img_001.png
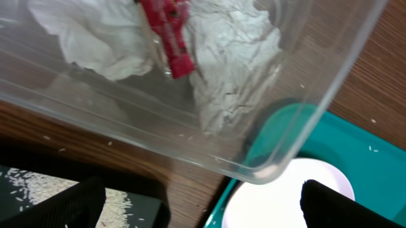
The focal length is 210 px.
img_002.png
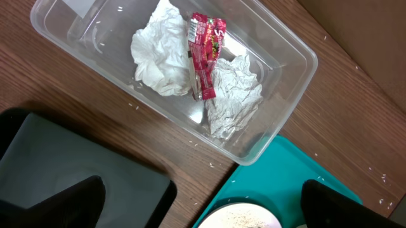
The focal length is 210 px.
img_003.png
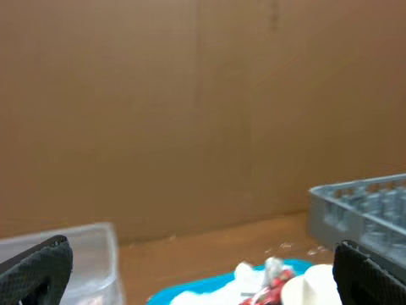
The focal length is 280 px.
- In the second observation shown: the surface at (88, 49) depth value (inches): 12.5
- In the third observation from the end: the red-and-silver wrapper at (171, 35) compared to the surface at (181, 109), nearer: red-and-silver wrapper at (171, 35)
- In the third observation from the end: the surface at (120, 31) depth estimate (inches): 7.4
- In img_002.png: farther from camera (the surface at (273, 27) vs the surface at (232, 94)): surface at (232, 94)
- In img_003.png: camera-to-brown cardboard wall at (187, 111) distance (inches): 24.7
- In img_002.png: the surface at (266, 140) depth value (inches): 10.9
